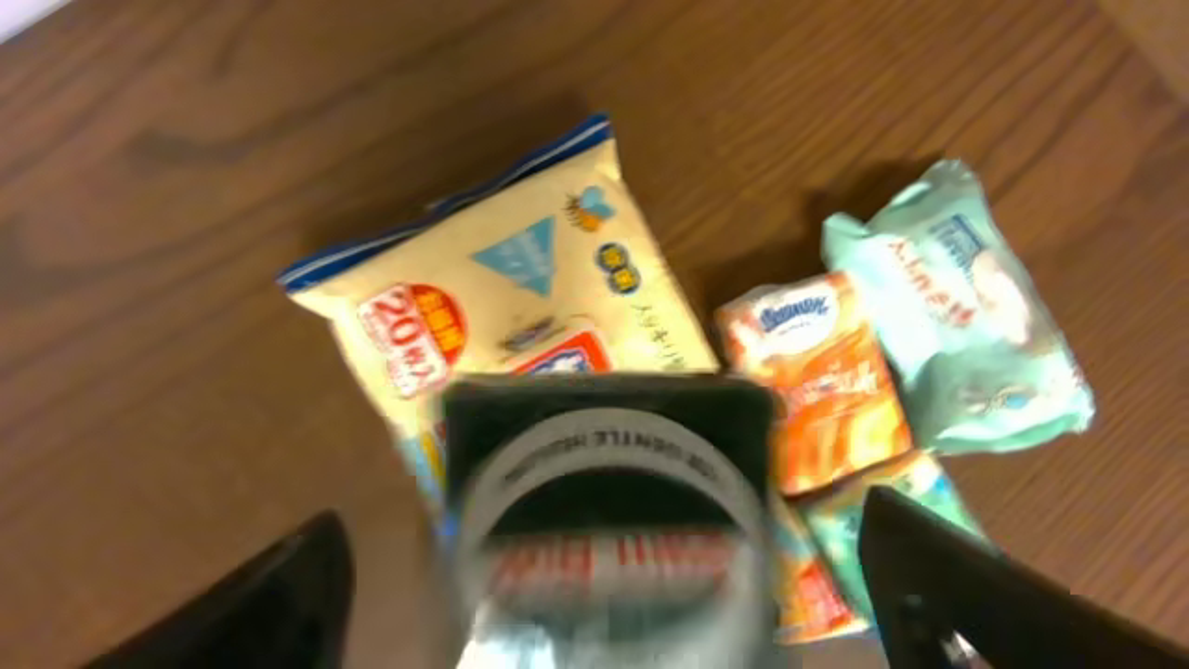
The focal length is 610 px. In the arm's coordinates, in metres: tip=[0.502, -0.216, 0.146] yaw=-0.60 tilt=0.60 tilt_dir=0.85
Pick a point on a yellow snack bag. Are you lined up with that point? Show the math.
Yellow snack bag: at (493, 279)
Going straight down, the gripper lands at: (559, 479)
Error right in the image ≈ -0.026 m
Error up in the image ≈ 0.071 m
Image right, in the arm's axes = (cos(yaw), sin(yaw)) = (cos(-0.60), sin(-0.60)) = (0.825, -0.565)
Image up, in the arm's axes = (-sin(yaw), cos(yaw)) = (0.565, 0.825)
Move = error right × image right + error up × image up = -0.026 × (0.825, -0.565) + 0.071 × (0.565, 0.825) = (0.019, 0.073) m
New position = tip + move = (0.502, -0.216) + (0.019, 0.073) = (0.521, -0.143) m
Distance to move = √(0.019² + 0.073²) = 0.075 m
Lined up (within 0.02 m)? 0.075 ≥ 0.02, so no
